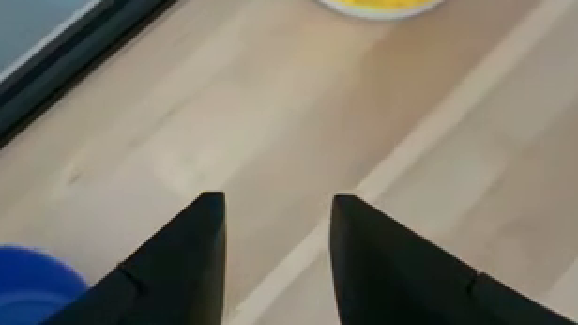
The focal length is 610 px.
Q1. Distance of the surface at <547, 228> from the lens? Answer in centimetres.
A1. 30 cm

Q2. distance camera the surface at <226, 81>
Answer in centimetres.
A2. 32 cm

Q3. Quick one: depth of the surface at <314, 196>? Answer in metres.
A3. 0.31 m

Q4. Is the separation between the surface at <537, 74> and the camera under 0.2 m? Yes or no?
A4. no

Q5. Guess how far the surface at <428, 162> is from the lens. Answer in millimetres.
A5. 312 mm

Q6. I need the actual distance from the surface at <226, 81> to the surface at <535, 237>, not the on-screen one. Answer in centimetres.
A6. 17 cm

